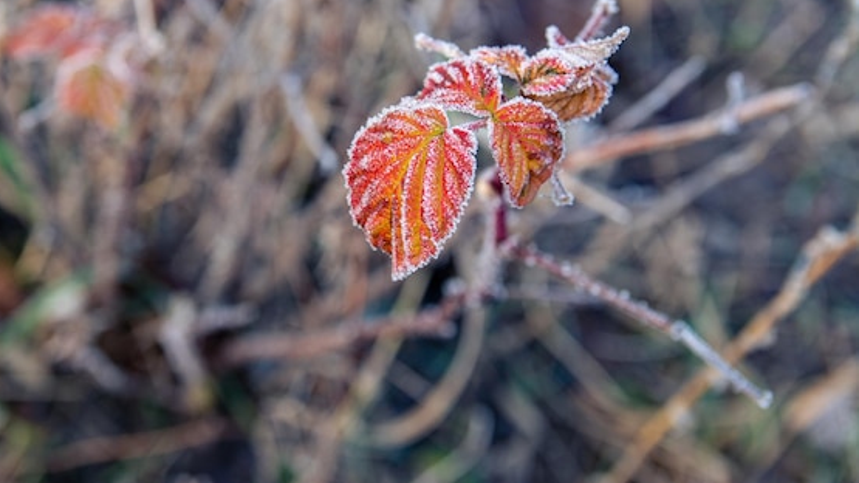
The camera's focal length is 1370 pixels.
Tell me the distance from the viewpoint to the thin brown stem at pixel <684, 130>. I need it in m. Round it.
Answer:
0.41 m
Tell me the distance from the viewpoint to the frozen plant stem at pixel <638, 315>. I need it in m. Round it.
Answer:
0.35 m
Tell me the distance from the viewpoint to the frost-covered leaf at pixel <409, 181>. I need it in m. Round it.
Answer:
0.30 m
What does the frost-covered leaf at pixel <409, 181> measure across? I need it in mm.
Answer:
39 mm
